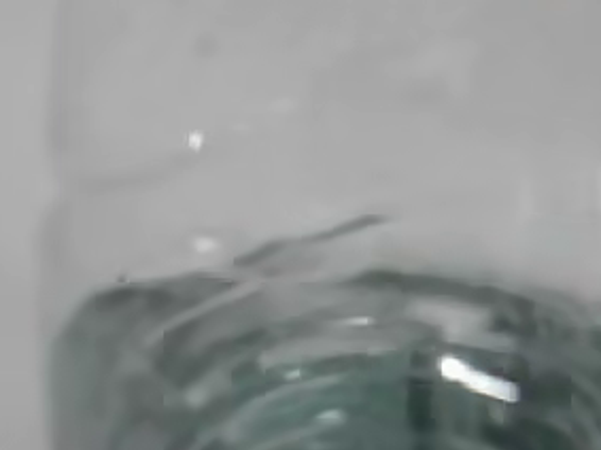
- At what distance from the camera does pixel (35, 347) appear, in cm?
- about 25.6cm
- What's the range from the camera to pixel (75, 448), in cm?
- about 22.4cm
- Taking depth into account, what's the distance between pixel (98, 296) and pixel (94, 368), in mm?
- about 35mm
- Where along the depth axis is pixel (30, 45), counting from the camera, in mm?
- about 445mm
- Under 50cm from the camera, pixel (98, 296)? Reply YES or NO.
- YES
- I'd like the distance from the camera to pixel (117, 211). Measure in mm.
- about 329mm
